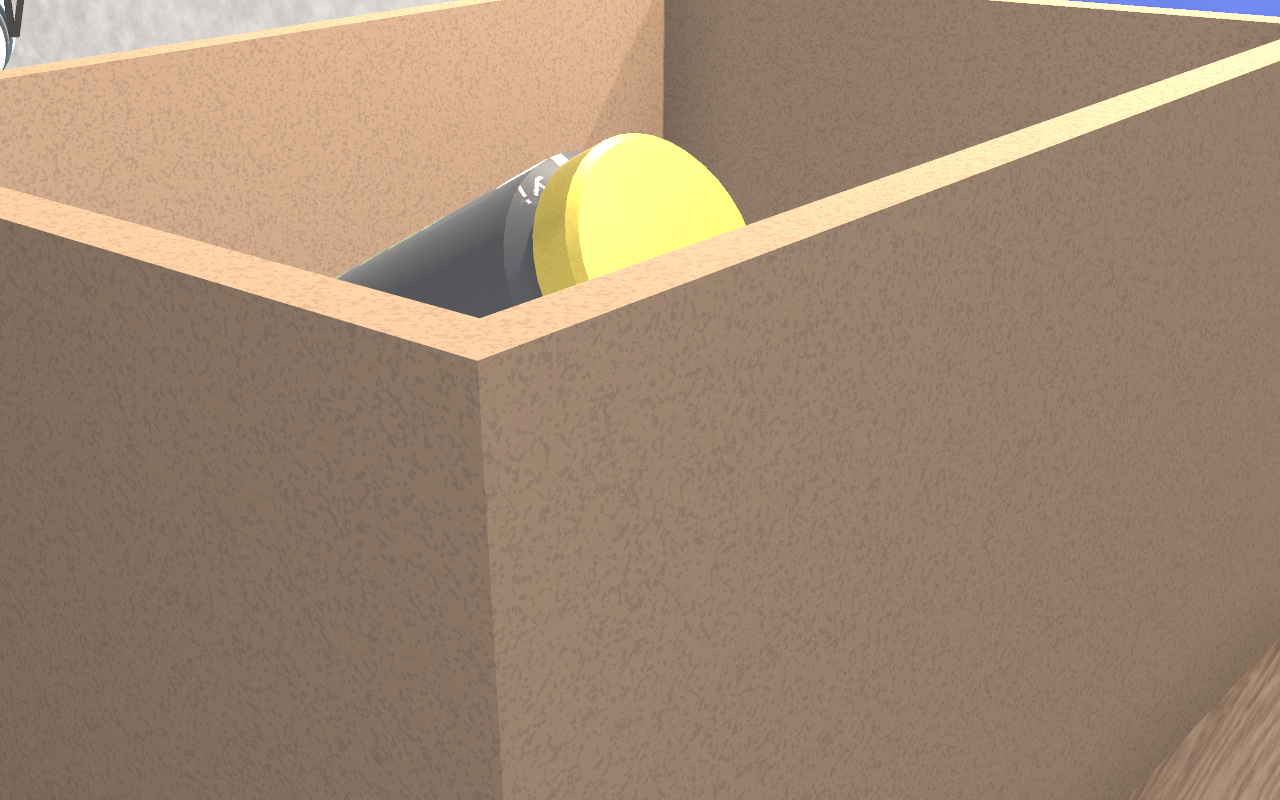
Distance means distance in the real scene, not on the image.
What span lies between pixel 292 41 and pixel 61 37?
4605 millimetres

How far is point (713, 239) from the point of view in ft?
0.958

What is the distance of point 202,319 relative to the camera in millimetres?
279

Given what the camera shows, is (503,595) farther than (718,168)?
No

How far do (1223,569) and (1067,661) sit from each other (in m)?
0.113

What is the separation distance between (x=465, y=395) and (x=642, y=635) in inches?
2.58

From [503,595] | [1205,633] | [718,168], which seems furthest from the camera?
[718,168]

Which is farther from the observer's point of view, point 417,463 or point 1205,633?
point 1205,633

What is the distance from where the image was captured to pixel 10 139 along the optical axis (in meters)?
0.474

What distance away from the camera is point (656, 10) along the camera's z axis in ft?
2.235

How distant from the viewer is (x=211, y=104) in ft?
1.719

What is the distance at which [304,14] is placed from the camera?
13.509 feet

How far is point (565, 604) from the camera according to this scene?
0.860 feet

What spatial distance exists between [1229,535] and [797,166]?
0.238 m

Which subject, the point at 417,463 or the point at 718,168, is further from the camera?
the point at 718,168

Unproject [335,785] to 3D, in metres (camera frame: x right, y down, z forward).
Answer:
(-0.056, 0.071, 0.295)

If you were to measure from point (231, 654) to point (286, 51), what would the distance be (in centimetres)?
29.1

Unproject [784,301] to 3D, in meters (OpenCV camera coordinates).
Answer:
(0.026, -0.018, 0.291)

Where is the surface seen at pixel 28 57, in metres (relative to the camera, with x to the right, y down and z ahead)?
(-1.862, -1.043, 4.884)

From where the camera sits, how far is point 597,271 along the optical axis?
340 mm

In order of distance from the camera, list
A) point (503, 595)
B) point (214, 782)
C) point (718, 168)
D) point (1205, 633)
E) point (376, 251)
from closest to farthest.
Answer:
1. point (503, 595)
2. point (214, 782)
3. point (1205, 633)
4. point (376, 251)
5. point (718, 168)

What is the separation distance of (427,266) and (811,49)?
0.313m

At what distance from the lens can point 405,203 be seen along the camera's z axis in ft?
1.961
